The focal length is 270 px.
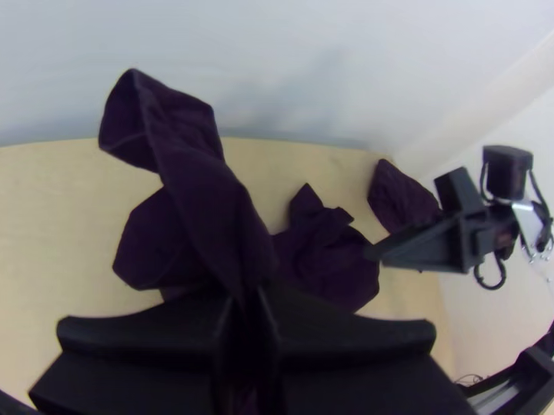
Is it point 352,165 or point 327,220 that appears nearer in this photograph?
point 327,220

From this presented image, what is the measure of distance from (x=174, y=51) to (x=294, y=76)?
209mm

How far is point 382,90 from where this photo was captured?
0.54 m

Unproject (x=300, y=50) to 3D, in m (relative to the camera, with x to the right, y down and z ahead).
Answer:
(0.043, -0.242, 0.359)

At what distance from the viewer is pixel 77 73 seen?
0.23 metres

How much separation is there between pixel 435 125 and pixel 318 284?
873 millimetres

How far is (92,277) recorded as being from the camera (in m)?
0.25

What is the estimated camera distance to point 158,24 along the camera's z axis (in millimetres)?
229

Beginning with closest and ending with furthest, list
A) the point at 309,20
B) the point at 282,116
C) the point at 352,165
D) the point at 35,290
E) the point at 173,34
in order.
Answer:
1. the point at 35,290
2. the point at 173,34
3. the point at 309,20
4. the point at 282,116
5. the point at 352,165

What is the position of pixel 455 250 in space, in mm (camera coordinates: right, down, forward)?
(173, 39, 211)

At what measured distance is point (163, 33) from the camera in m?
0.24

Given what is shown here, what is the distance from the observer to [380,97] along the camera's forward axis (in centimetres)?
56.6

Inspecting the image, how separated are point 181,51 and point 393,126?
68.5cm

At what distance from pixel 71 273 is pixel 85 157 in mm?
163

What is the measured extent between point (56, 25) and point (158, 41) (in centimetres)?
13.1

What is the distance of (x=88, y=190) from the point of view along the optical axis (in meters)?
0.28

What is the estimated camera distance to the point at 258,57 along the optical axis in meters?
0.34

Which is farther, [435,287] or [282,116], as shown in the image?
[435,287]

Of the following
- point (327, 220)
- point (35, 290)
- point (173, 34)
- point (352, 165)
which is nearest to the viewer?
point (35, 290)

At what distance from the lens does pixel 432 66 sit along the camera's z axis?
48.9 cm

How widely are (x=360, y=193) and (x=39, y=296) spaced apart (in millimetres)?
618

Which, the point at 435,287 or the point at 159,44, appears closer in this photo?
the point at 159,44

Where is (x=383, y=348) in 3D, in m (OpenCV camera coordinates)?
(0.019, 0.024, 0.039)
